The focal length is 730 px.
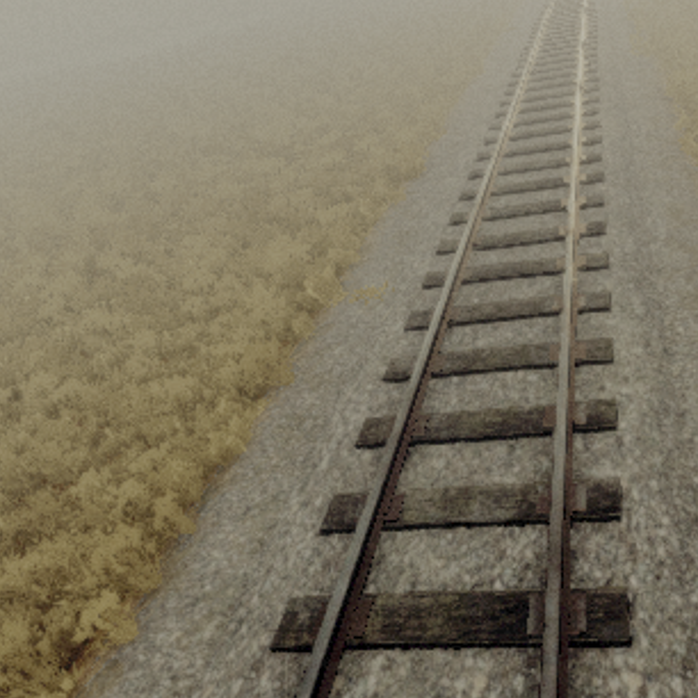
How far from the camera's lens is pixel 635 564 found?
16.6 feet

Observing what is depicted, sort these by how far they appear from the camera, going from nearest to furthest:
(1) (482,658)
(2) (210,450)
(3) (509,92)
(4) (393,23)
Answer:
(1) (482,658), (2) (210,450), (3) (509,92), (4) (393,23)

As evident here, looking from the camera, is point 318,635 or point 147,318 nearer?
point 318,635

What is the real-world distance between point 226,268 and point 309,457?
20.7 ft

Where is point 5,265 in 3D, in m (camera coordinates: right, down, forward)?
(-6.97, -1.86, 16.93)

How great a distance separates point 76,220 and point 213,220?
501 centimetres

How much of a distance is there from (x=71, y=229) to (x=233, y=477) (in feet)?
41.6

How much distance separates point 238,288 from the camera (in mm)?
12651

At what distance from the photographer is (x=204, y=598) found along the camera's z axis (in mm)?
6414

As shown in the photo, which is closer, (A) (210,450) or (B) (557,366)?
(B) (557,366)

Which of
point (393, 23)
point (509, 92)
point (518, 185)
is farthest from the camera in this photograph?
point (393, 23)

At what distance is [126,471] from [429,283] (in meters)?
4.25

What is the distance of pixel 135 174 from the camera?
2167cm

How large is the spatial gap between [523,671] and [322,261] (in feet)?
28.9

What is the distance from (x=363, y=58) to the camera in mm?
31077

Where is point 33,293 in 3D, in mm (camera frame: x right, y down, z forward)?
(-5606, -1121, 14771)

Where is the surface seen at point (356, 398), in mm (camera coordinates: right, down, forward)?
(145, 496, 8035)

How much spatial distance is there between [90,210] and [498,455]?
14841mm

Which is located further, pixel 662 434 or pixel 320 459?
pixel 320 459
